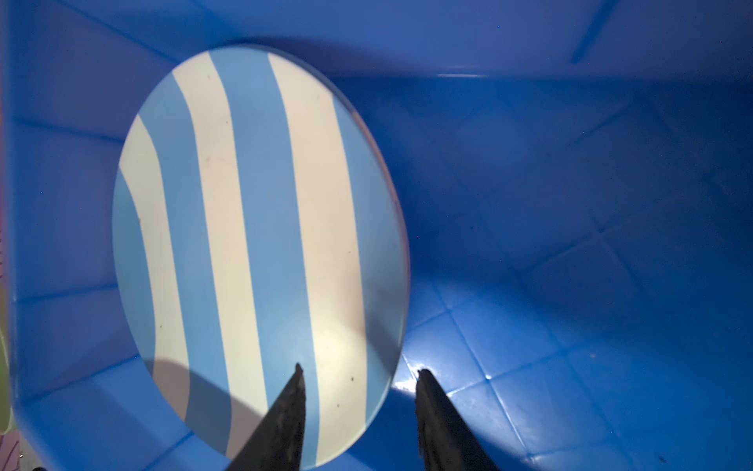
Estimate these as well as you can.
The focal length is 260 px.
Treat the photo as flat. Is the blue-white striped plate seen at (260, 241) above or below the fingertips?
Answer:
above
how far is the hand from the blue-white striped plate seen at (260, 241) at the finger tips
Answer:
79 millimetres
